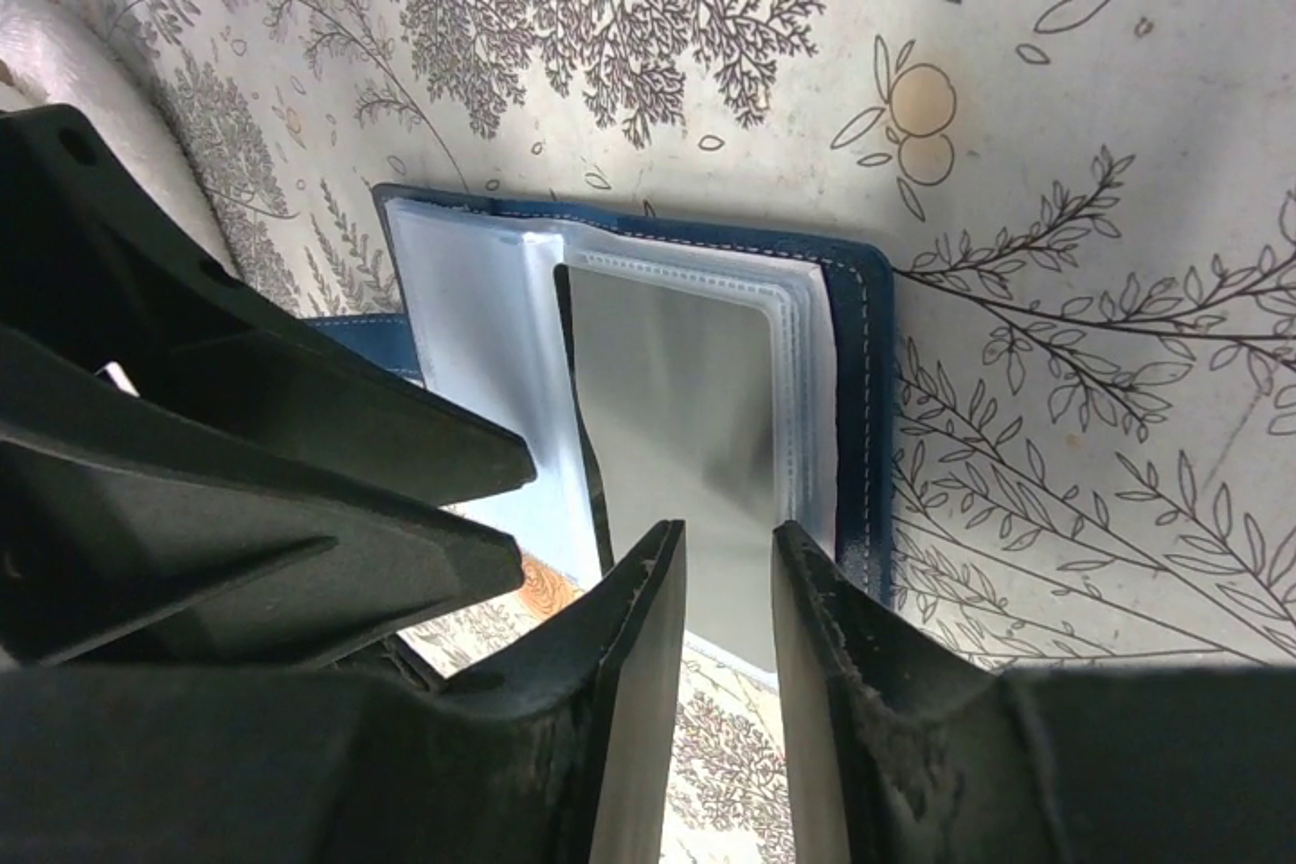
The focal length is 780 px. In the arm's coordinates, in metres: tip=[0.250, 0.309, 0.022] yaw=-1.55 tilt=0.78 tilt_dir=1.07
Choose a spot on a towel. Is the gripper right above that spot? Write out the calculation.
Towel: pixel (36, 62)
Where the gripper would land: (748, 521)
Error right in the image ≈ -0.302 m
Error up in the image ≈ 0.073 m
Image right, in the arm's axes = (cos(yaw), sin(yaw)) = (cos(-1.55), sin(-1.55)) = (0.021, -1.000)
Image up, in the arm's axes = (-sin(yaw), cos(yaw)) = (1.000, 0.021)
Move = error right × image right + error up × image up = -0.302 × (0.021, -1.000) + 0.073 × (1.000, 0.021) = (0.067, 0.304) m
Goal = tip + move = (0.250, 0.309) + (0.067, 0.304) = (0.317, 0.613) m
Length of the move = √(0.067² + 0.304²) = 0.311 m
Lined up (within 0.02 m)? 0.311 ≥ 0.02, so no
